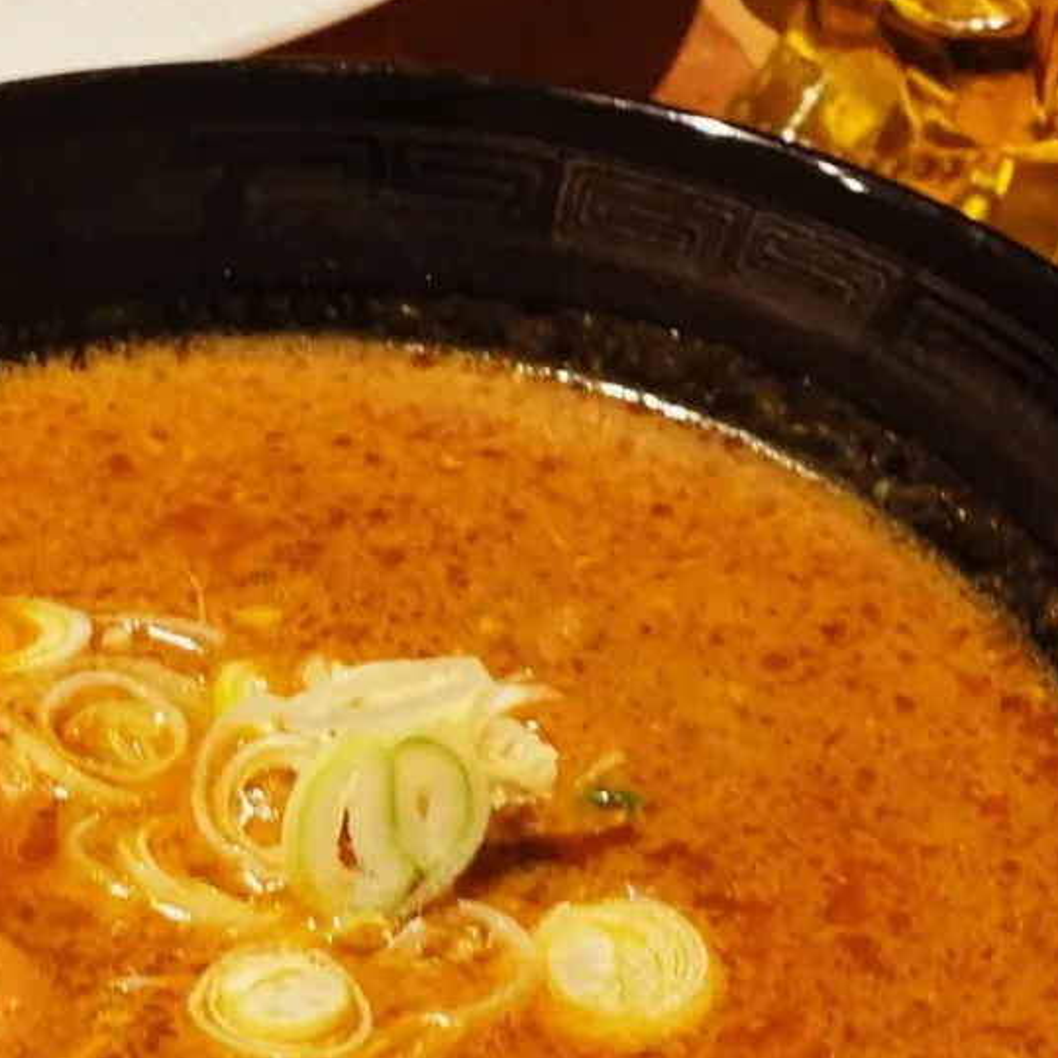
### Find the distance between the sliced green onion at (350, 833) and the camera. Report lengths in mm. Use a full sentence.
The estimated depth of the sliced green onion at (350, 833) from the camera is 385 mm.

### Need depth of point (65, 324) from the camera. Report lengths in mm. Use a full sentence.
From the viewpoint of this photo, point (65, 324) is 450 mm away.

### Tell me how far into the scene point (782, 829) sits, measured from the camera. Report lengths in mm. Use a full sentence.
In this image, the depth of point (782, 829) is roughly 400 mm.

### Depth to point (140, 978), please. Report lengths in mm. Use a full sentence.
Point (140, 978) sits 382 mm from the camera.

